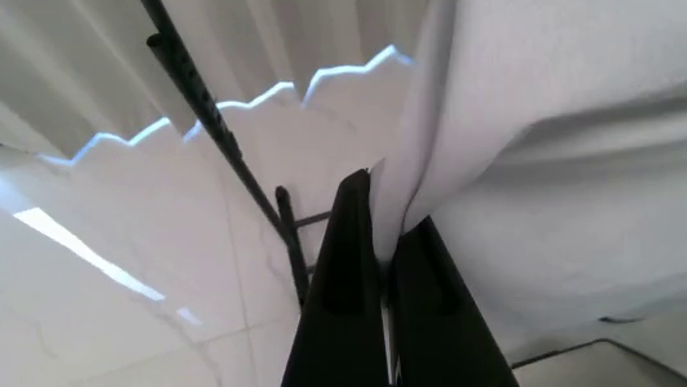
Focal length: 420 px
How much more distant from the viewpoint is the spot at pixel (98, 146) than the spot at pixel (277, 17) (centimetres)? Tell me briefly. 22.0 centimetres behind.
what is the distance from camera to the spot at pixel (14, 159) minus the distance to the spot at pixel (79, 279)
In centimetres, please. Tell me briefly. The spot at pixel (14, 159) is farther by 24.0 centimetres.
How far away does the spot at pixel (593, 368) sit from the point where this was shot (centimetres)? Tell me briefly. Around 72.9 centimetres.
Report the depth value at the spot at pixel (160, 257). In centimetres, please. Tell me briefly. 119.1 centimetres, roughly.
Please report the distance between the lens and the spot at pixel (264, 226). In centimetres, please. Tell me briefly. Estimated at 120.5 centimetres.
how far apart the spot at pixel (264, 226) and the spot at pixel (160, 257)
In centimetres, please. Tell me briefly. Roughly 31.2 centimetres.
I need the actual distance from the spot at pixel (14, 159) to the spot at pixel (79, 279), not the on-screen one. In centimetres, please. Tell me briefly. That's roughly 58.1 centimetres.
